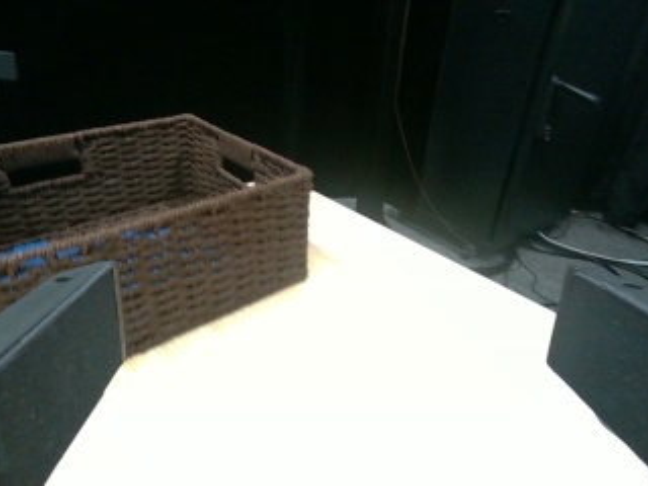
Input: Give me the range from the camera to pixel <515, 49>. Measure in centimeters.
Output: roughly 144.1 centimeters
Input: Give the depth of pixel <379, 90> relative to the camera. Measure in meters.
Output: roughly 1.551 meters
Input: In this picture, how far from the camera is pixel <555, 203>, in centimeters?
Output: roughly 193.8 centimeters
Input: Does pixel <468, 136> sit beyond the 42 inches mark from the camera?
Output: yes
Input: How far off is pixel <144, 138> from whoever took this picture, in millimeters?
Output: roughly 553 millimeters
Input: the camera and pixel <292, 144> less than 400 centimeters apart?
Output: yes
